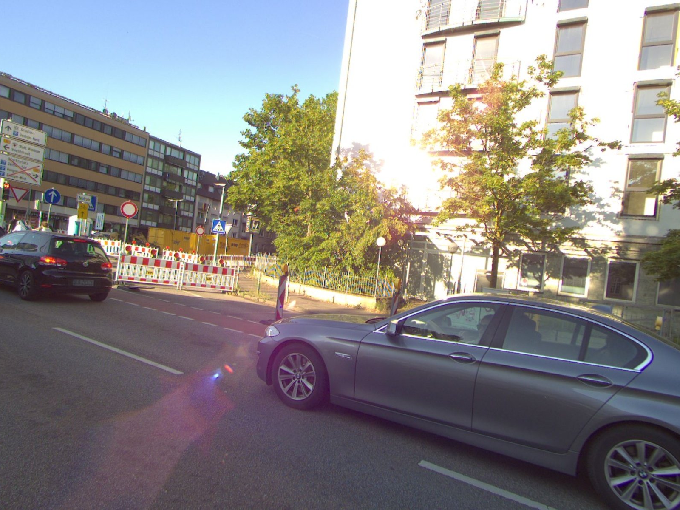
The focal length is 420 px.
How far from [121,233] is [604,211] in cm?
3774

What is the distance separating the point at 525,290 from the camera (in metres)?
18.3

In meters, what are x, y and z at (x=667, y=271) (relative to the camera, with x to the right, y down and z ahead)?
(10.31, 0.51, 13.66)

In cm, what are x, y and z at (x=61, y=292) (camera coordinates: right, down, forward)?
(-594, 77, 869)

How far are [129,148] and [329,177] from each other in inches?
2282

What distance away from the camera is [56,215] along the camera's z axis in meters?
55.6

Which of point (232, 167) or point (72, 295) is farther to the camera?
point (232, 167)

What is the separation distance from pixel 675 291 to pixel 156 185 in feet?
231

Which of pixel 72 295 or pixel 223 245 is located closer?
pixel 72 295

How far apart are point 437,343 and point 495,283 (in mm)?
11999

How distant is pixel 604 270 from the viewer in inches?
671

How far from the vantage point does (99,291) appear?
938cm

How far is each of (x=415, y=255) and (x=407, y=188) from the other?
10.4 ft

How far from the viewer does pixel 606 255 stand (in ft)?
56.0

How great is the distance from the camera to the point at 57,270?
8580 mm

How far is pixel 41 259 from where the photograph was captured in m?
8.60

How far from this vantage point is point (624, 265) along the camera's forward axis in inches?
663

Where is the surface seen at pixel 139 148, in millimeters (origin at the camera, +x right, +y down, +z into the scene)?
(-32117, -16457, 66197)

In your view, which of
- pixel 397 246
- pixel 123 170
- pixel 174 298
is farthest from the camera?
pixel 123 170

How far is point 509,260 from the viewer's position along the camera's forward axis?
18584 mm

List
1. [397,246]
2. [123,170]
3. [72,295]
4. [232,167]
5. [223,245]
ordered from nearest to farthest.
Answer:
1. [72,295]
2. [397,246]
3. [232,167]
4. [223,245]
5. [123,170]

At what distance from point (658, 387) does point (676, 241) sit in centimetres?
1388

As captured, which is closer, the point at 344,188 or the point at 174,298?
the point at 174,298
